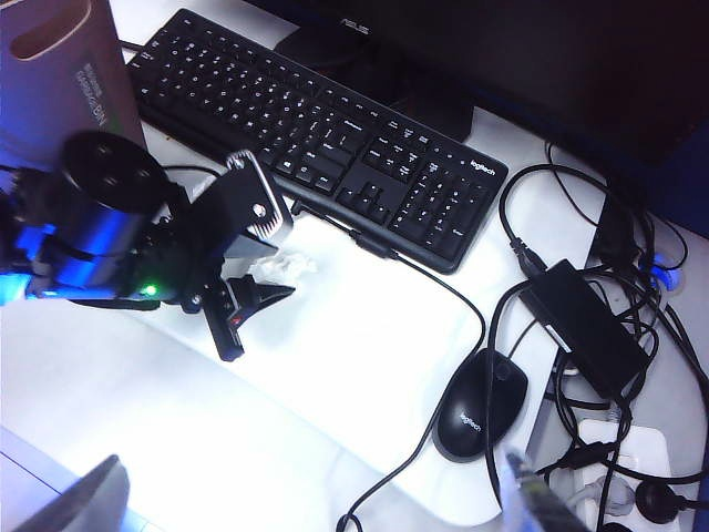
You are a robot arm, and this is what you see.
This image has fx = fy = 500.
Q1. does the gripper need to shift left to line up with the black mouse located at (478, 402)
Answer yes or no.
A1. No

Q2. Tell me how much farther the gripper must advance to line up with the black mouse located at (478, 402). (Unit: centimeters)
A2. 24.8 cm

